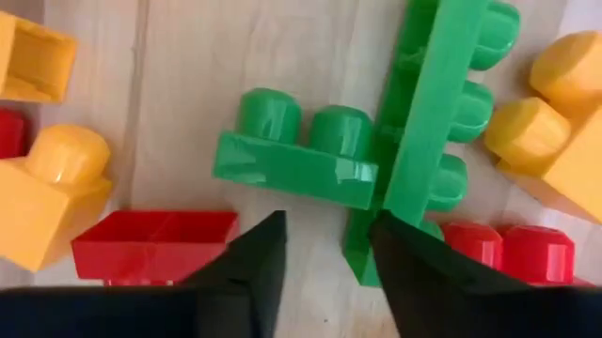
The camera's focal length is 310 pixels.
Query: Which way should you move, and how far in each direction, so you point directly at the small yellow block at pixel [55, 186]?
Result: 10.9 cm left and 0.8 cm up to line up with the small yellow block at pixel [55, 186].
Query: How much should the claw move across and up or down to aim at the red block at pixel [145, 248]?
Result: 7.3 cm left and 1.6 cm down, roughly.
Query: how far in front of the tool tip is the small yellow block at pixel [55, 186], along the approach
Result: Close to 1.4 cm.
